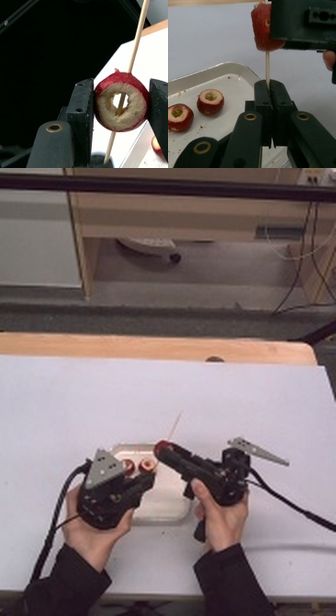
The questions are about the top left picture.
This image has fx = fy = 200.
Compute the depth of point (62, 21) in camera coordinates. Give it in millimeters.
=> 1460 mm.
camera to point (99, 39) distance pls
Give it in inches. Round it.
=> 62 in.
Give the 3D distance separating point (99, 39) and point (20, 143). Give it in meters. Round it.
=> 0.94 m.
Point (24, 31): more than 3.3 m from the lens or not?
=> No.
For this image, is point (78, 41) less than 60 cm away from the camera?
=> No.
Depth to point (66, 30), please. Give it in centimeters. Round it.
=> 147 cm.
